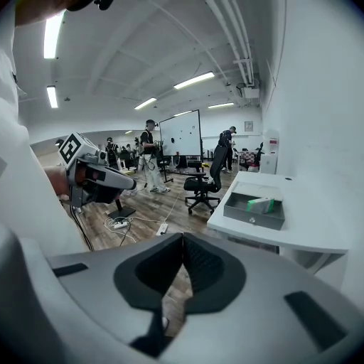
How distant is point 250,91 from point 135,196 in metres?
4.616

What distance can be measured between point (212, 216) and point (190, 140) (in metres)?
1.926

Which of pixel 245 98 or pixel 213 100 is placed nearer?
pixel 245 98

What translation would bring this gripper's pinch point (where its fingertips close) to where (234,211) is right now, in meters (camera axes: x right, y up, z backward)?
(0.214, -0.065, -0.284)

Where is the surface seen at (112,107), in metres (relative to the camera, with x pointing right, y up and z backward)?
(-2.978, 3.171, -3.596)

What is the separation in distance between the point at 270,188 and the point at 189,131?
1.931m

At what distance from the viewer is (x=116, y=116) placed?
386.5 cm

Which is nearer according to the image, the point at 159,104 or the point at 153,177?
the point at 153,177

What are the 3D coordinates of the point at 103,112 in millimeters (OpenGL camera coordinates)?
(-3286, 2881, -3441)

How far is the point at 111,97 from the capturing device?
10.972ft

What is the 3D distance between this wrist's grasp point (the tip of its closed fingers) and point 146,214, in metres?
1.818

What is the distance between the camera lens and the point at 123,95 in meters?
3.301

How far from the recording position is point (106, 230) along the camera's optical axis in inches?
54.01

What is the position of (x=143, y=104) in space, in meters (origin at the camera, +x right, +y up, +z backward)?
(-1.447, 2.885, -3.355)

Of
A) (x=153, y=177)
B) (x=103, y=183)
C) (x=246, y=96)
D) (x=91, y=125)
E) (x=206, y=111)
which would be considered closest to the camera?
(x=103, y=183)

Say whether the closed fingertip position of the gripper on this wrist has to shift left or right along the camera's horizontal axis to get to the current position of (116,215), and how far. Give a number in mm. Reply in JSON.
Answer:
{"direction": "left", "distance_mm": 1135}

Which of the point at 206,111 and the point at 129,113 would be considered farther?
the point at 206,111

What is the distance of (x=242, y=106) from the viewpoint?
14.197 feet

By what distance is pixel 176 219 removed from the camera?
1.563 meters

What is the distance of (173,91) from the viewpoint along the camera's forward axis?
11.903 ft

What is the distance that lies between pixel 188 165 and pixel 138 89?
12.584ft

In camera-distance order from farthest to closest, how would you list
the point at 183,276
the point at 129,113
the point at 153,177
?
the point at 129,113 → the point at 153,177 → the point at 183,276

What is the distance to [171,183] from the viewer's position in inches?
119.49

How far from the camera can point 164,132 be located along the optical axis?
253.9 centimetres

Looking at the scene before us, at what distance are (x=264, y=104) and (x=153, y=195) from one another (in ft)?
15.167

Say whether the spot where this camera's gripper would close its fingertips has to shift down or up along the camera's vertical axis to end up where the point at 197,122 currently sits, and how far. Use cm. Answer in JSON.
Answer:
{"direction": "up", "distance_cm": 119.5}

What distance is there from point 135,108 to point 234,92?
3809mm
